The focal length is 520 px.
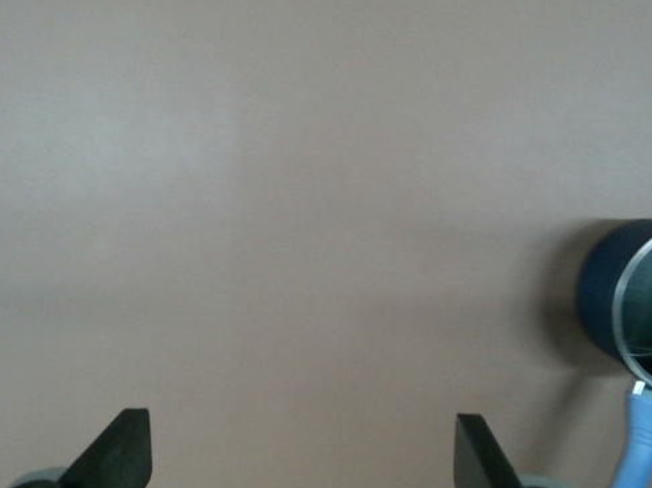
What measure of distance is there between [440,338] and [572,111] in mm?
277

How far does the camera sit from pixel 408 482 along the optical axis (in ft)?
1.893

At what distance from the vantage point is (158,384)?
0.564 m

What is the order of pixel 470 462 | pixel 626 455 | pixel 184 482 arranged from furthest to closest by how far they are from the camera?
1. pixel 184 482
2. pixel 626 455
3. pixel 470 462

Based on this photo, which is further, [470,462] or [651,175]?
[651,175]

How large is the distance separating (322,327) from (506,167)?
0.259 meters

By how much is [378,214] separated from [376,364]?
0.539 feet

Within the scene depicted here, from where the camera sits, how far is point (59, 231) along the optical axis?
54.6 cm

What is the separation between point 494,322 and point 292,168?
0.272m

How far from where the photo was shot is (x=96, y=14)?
0.522 metres

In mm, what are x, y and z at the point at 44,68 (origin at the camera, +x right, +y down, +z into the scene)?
(-286, -178, 528)

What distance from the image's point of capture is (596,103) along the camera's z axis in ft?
1.749

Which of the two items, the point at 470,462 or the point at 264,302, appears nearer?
the point at 470,462

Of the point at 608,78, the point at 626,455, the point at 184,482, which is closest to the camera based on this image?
the point at 626,455

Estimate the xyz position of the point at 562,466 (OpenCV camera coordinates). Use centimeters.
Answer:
(26.8, 25.2, 57.6)

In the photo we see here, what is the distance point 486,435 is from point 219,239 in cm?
44.4

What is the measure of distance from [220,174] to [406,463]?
37.8 centimetres

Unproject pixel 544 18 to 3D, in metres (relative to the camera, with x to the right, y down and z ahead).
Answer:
(0.225, -0.232, 0.524)

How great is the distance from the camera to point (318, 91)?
531 millimetres

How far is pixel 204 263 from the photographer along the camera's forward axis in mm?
550

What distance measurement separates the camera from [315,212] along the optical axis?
0.544 meters

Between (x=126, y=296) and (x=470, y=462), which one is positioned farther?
(x=126, y=296)

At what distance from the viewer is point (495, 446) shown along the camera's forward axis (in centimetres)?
13.0
